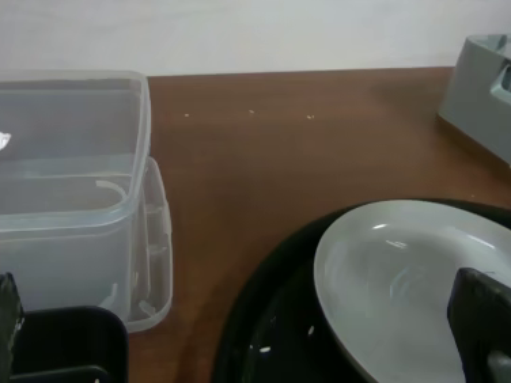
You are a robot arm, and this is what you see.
How far am I from the pale grey-green plate located at (442, 275), measured at the fingertips? Report lengths in inches. The pale grey-green plate located at (442, 275) is 11.2 inches away.
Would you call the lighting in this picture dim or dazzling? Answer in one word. Dim
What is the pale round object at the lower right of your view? A plate or shallow dish
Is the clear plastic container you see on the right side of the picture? No, the clear plastic container is on the left side.
